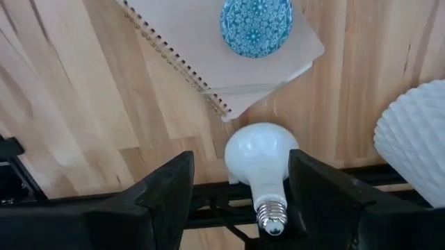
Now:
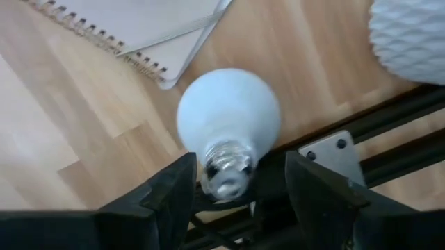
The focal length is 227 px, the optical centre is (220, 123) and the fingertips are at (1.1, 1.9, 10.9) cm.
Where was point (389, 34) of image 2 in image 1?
[384, 134]
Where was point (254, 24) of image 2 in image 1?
[302, 99]
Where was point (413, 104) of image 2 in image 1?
[383, 176]
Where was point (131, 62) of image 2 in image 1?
[208, 99]
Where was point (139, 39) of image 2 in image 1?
[219, 85]
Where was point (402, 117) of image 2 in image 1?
[373, 181]
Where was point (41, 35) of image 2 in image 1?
[142, 57]
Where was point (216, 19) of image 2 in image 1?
[277, 88]
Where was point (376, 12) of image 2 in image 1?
[384, 116]
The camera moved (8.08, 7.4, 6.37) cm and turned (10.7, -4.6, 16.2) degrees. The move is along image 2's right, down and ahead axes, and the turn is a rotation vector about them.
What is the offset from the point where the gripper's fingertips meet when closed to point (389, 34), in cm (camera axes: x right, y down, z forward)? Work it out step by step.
Same point in image 1: (384, 134)
Lens distortion: small
Corrected for the turn = (384, 134) rotated by (-10.7, 4.6, -16.2) degrees = (417, 126)
Disparity in y = 126 − 34 = 92 px
Pixels from centre = 126 − 123 = 3 px
Depth = (focal length × move down − pixels from centre × move ahead) ÷ disparity = (227 × 7.4 − 3 × 6.37) ÷ 92 = (1679.8 − 19.11) ÷ 92 = 1660.69 ÷ 92 = 18.1 cm
Right of the camera ≈ 13.6 cm
Down from the camera ≈ -7.2 cm
From the fingertips = (right, down, depth) − fingertips = (13.6, -7.2, 18.1) − (1.1, 1.9, 10.9) = (12.5, -9.1, 7.2) cm
Between the fingers? no
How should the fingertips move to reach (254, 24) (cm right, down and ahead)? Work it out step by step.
Same point in image 1: (302, 99)
Lens distortion: small
Corrected for the turn = (302, 99) rotated by (-10.7, 4.6, -16.2) degrees = (318, 116)
Disparity in y = 116 − 24 = 92 px
Pixels from centre = 116 − 123 = -7 px
Depth = (focal length × move down − pixels from centre × move ahead) ÷ disparity = (227 × 7.4 − (-7) × 6.37) ÷ 92 = (1679.8 − (-44.59)) ÷ 92 = 1724.39 ÷ 92 = 18.7 cm
Right of the camera = (x − centre x) × depth ÷ focal length = (254 − 220) × 18.7 ÷ 227 = 2.8 cm
Down from the camera = (y − centre y) × depth ÷ focal length = (24 − 123) × 18.7 ÷ 227 = -8.2 cm
From the fingertips = (right, down, depth) − fingertips = (2.8, -8.2, 18.7) − (1.1, 1.9, 10.9) = (1.7, -10.1, 7.8) cm
Between the fingers? no
